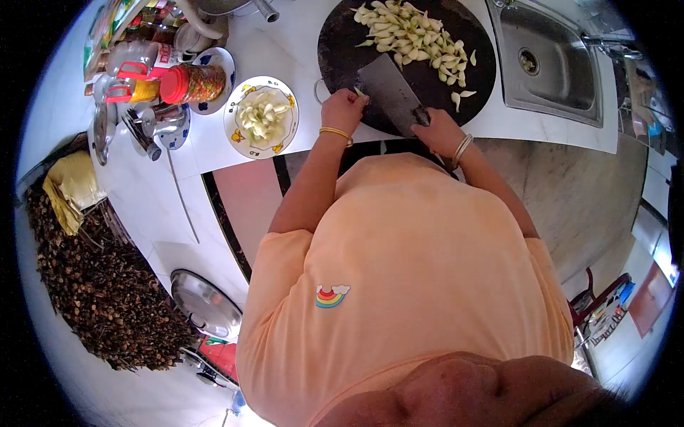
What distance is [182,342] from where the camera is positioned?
179.1cm

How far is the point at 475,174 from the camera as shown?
0.318 metres

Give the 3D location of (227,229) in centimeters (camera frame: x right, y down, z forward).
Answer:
(-44.3, 5.2, 70.0)

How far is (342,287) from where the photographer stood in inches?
7.51

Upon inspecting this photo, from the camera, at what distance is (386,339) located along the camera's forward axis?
154 millimetres

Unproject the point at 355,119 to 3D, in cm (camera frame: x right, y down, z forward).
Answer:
(0.9, -16.9, 36.2)

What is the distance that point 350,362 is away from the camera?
148mm

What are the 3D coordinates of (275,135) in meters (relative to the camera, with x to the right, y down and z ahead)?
(-0.179, -0.192, 0.478)

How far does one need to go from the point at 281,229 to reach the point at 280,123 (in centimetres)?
26.9

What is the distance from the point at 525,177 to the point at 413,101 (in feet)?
4.768

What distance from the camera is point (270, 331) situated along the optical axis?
17.9 cm

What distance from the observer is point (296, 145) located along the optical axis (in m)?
0.506

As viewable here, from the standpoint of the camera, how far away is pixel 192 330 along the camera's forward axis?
1.763 meters

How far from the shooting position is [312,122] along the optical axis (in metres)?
0.490
